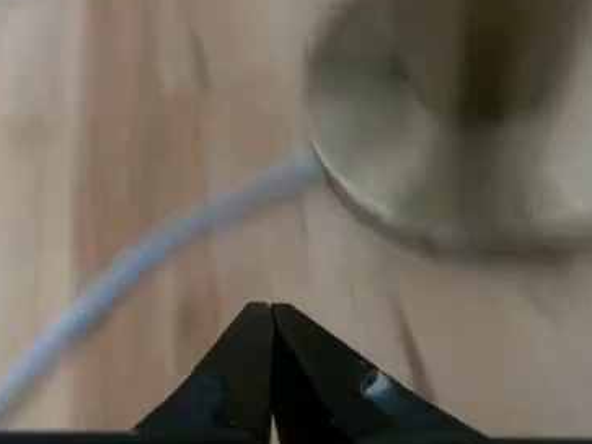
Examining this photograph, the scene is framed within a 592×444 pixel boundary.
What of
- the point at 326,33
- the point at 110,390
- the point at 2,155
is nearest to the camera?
the point at 110,390

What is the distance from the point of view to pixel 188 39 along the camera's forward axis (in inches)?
7.46

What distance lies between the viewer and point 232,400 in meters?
0.063

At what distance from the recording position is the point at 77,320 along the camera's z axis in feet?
0.519

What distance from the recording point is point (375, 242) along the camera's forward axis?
5.65 inches

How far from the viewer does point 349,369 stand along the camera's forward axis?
7.5 centimetres

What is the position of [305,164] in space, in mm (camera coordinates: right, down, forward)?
(2, -17, 158)

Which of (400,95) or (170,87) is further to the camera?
(170,87)

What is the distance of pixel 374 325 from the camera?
0.445 feet

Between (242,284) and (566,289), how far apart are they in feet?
0.259

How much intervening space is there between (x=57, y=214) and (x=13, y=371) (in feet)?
0.180

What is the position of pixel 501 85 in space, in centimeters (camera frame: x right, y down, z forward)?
(4.7, -3.2, 13.1)

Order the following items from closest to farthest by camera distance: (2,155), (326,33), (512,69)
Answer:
1. (512,69)
2. (326,33)
3. (2,155)

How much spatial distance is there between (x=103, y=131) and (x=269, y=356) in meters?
0.137

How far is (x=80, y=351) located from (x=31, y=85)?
11.8 centimetres

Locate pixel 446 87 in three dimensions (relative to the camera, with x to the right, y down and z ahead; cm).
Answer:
(3.6, -3.3, 13.7)

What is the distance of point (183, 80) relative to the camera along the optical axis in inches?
7.20

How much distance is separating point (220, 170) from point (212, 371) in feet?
0.333

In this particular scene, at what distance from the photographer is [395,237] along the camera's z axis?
0.143 m

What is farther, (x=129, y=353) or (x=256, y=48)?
(x=256, y=48)

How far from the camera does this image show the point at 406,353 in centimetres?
13.1

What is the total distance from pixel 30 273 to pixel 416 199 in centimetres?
12.8

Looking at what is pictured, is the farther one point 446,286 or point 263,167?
point 263,167
